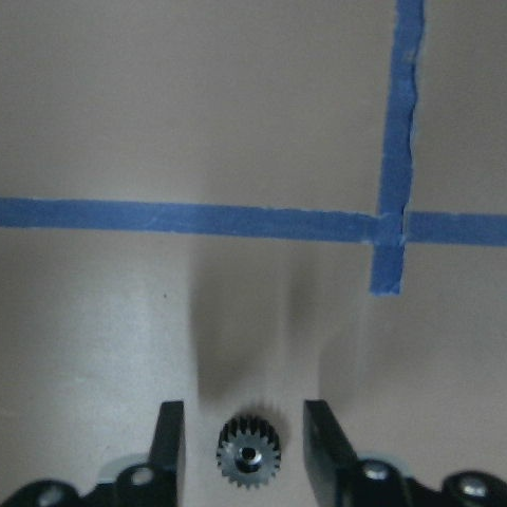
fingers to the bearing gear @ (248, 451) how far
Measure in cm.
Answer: Distance is 1.4 centimetres.
